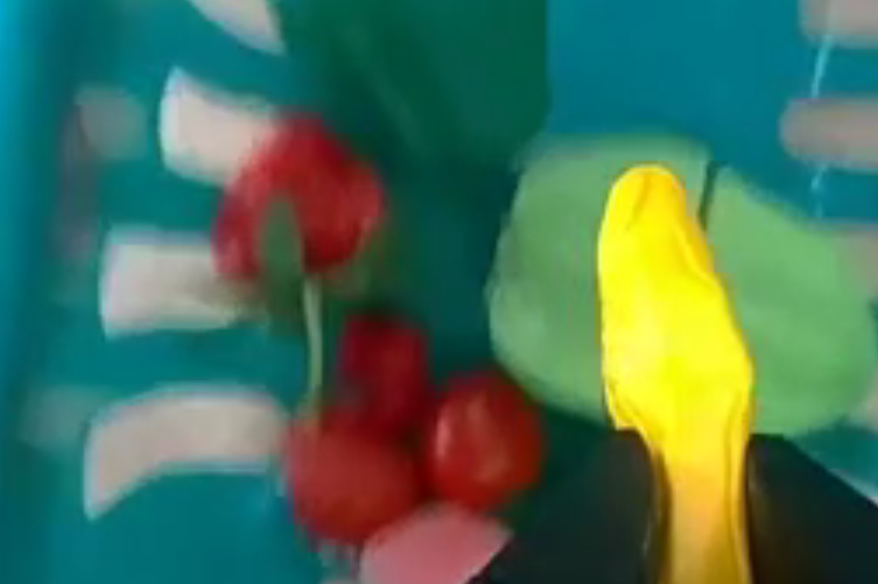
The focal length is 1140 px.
> Can I get the width of the small red berry at 480,431, in centimeters?
2.2
> Need the farther of the small red berry at 480,431 and the yellow banana from the camera.
small red berry
> The yellow banana at 676,354 from the small red berry at 480,431, distance, in centimeters?
10.6
